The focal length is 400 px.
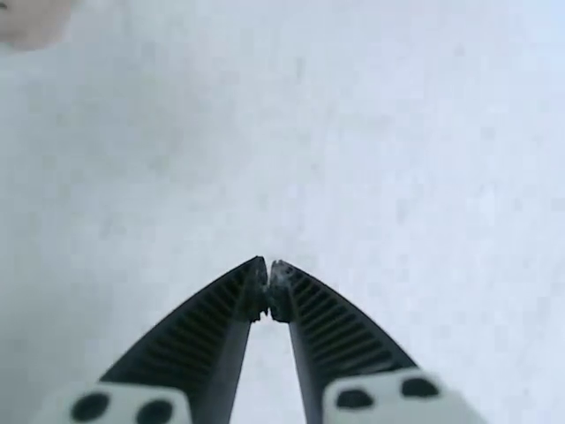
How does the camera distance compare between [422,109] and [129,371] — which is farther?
[422,109]

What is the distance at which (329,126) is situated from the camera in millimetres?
230

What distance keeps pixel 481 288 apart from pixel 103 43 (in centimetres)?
25.7

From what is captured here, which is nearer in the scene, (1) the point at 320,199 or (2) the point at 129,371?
(2) the point at 129,371

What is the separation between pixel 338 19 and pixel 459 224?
0.140 metres

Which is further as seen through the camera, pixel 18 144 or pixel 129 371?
pixel 18 144

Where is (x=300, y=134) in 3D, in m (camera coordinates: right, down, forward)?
(0.006, -0.045, 0.229)

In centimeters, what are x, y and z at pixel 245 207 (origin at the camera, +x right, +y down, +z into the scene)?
(-2.5, -0.3, 22.4)

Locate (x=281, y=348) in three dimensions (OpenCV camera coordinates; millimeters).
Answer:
(-5, 76, 222)

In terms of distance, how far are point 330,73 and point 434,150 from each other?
7.6cm

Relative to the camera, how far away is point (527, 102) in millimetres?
241

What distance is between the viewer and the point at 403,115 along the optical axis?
235 millimetres

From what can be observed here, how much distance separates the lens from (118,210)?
21.8 centimetres

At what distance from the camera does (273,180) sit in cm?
22.6

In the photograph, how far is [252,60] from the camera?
9.01 inches

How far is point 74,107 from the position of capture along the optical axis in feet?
0.715

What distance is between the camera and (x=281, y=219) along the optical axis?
0.739ft

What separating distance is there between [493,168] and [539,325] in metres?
0.097

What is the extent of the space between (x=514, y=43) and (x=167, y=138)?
215 millimetres

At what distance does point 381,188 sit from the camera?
231 millimetres

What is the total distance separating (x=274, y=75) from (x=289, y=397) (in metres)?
0.182
